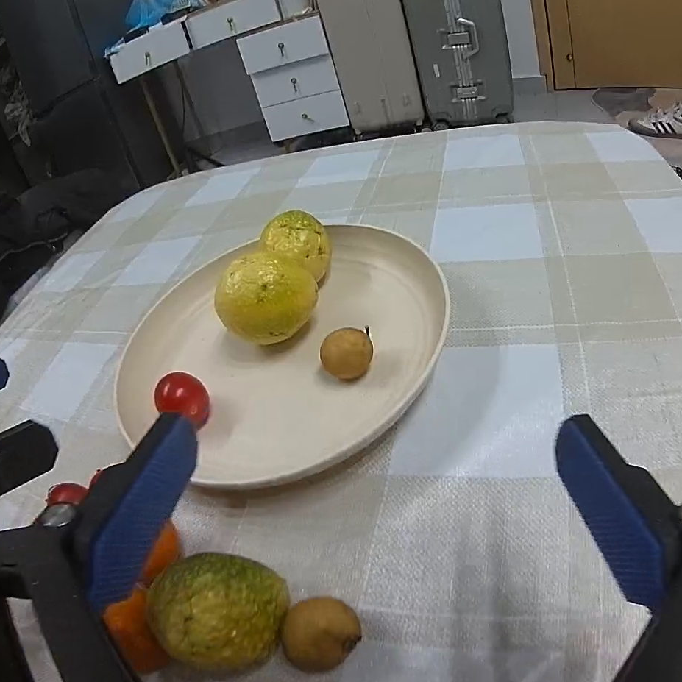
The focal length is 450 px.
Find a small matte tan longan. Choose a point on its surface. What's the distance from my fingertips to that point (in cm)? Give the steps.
Where the fingertips would meet: pixel (379, 421), depth: about 12.9 cm
Small matte tan longan: pixel (346, 352), depth: about 21.9 cm
Ahead = object depth - fingertip depth = 21.9 - 12.9 = 9.0 cm
Right of the fingertips: about -1.5 cm
Down from the fingertips: about -1.0 cm
Distance = sqrt(ahead^2 + right^2 + down^2) = sqrt(9.0^2 + (-1.5)^2 + (-1.0)^2) = 9.2 cm
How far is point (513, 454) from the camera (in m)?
0.18
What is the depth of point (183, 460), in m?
0.10
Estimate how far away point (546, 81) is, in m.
1.94
